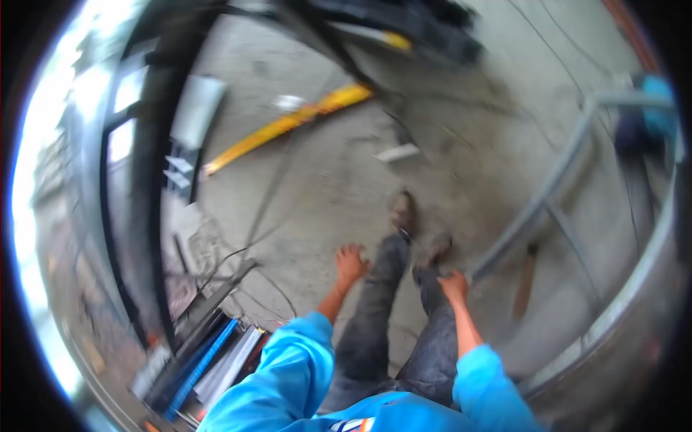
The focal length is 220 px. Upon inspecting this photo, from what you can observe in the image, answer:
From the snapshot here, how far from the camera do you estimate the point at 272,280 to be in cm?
121.8

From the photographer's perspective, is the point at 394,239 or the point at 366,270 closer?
the point at 366,270

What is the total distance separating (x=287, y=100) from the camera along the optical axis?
83.9cm

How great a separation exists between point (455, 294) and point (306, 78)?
0.97 meters

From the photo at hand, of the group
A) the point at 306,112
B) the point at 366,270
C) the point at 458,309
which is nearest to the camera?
the point at 458,309

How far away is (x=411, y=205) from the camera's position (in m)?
0.91

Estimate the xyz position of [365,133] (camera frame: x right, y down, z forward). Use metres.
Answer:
(0.049, -0.310, 0.829)

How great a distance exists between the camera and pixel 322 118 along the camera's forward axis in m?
0.80

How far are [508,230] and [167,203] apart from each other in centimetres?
198.3

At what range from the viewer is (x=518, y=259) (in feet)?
2.70

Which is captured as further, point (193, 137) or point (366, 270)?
point (193, 137)

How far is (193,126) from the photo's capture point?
3.016 feet

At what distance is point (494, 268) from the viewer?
869mm

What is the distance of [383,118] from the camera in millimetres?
803

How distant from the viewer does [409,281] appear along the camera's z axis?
107.1 centimetres

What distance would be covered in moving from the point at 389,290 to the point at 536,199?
71.5cm

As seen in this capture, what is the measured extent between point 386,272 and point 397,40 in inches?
24.42

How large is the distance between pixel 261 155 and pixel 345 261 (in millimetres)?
701

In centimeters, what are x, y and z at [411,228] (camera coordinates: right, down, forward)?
(25.4, 6.8, 94.0)

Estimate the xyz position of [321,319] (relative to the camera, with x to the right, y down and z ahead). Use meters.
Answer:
(-0.064, 0.215, 0.403)

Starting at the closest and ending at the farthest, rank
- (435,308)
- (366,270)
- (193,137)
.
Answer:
(435,308) → (366,270) → (193,137)

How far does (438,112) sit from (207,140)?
1162 mm

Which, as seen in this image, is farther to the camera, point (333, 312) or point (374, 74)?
point (374, 74)
